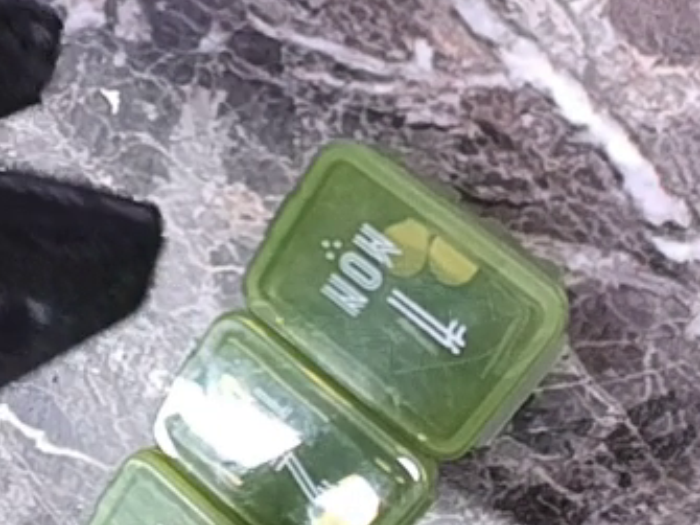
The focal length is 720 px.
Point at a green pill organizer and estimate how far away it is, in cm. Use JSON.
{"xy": [398, 331], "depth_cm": 9.2}
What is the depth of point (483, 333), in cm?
8.6
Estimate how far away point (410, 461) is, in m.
0.093
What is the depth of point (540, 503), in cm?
10.8
